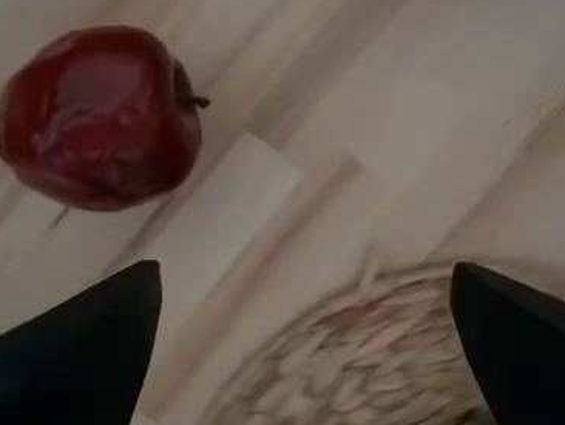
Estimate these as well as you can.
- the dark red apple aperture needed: 8.0 cm
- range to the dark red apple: 19.3 cm
